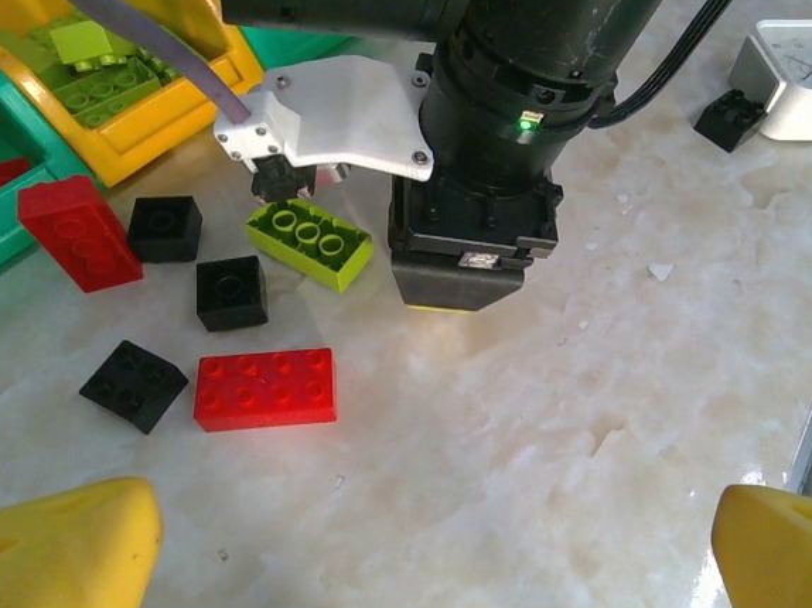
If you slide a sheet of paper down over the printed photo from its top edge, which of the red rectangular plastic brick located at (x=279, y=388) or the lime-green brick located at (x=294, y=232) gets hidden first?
The lime-green brick.
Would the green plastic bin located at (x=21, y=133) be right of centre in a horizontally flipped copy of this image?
Yes.
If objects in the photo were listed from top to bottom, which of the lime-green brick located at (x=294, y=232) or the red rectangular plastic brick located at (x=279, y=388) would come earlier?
The lime-green brick.
